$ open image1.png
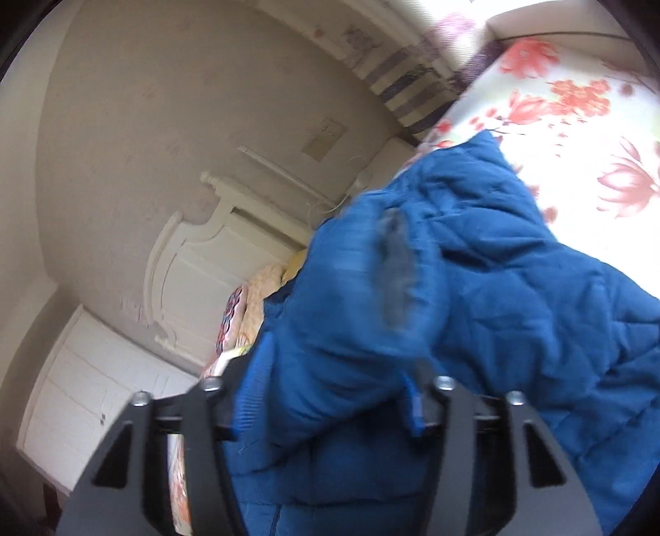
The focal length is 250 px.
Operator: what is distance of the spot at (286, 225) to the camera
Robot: 1085 mm
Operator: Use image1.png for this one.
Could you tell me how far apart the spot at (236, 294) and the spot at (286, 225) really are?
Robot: 391 mm
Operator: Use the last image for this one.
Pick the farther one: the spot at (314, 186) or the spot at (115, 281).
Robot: The spot at (115, 281)
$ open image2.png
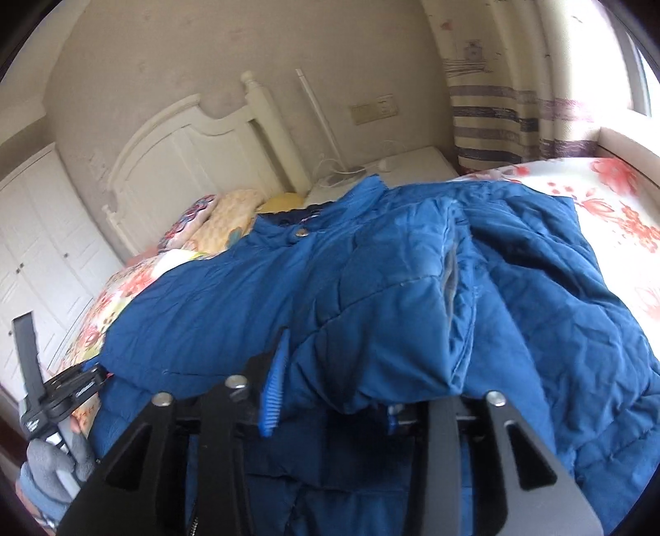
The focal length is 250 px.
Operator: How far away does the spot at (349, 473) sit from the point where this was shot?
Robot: 86 mm
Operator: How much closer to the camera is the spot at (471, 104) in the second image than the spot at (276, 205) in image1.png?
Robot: 586 mm
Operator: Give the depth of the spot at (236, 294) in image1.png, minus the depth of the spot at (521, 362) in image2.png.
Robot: 1036 mm
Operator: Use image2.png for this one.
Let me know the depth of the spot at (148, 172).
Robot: 1068 mm
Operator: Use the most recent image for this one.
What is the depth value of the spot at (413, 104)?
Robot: 754 mm
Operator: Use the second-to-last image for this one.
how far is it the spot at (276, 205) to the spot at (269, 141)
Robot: 284 mm
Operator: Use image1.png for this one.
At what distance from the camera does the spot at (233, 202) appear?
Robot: 1011 mm
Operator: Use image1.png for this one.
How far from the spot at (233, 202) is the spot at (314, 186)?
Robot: 350 mm
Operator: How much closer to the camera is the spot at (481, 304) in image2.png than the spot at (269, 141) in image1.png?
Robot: 779 mm
